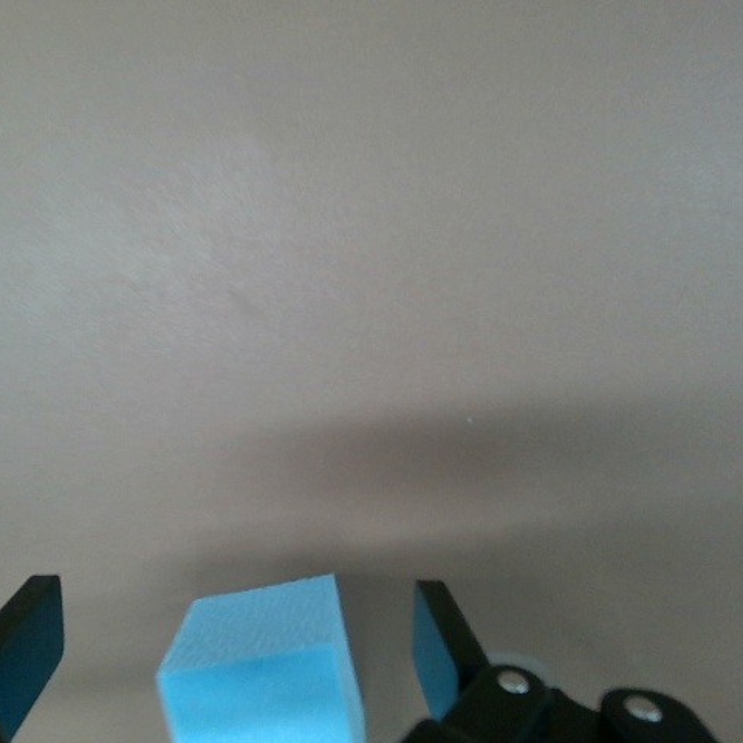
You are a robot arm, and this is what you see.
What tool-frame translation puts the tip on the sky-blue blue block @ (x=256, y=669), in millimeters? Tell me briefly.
3 mm right, 32 mm down and 14 mm forward to reach the sky-blue blue block @ (x=256, y=669).
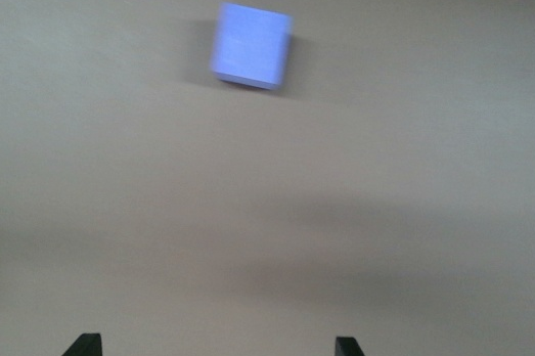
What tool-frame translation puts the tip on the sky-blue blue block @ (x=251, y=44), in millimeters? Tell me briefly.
16 mm right, 176 mm up and 214 mm forward to reach the sky-blue blue block @ (x=251, y=44).
